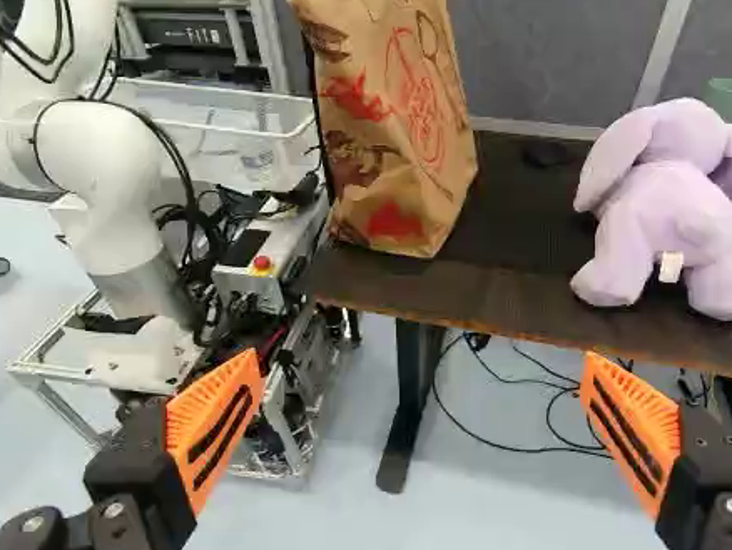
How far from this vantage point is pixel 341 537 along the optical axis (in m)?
0.862

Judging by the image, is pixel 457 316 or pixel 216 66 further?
pixel 216 66

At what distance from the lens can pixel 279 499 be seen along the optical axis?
0.938 m

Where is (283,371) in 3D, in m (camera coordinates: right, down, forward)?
(-0.144, 0.175, 0.745)

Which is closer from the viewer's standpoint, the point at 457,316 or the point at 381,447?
the point at 457,316

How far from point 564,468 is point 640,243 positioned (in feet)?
2.361

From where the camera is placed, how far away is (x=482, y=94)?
97.5cm

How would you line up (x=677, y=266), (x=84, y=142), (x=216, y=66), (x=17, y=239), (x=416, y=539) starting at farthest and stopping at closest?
(x=216, y=66) → (x=17, y=239) → (x=416, y=539) → (x=84, y=142) → (x=677, y=266)

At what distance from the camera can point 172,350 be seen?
2.050 feet

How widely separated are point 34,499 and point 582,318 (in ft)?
4.121

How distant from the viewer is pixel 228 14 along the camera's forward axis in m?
2.750

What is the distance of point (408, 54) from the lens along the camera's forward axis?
48.7 centimetres

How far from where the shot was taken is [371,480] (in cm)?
94.4

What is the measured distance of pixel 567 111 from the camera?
91.8 centimetres

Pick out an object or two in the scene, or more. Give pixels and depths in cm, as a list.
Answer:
- bag [391,106]: 45.2 cm

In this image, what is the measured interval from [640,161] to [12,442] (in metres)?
1.523

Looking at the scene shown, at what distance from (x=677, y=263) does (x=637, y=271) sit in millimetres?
42

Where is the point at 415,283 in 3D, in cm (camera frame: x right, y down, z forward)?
(6.9, 1.1, 53.7)
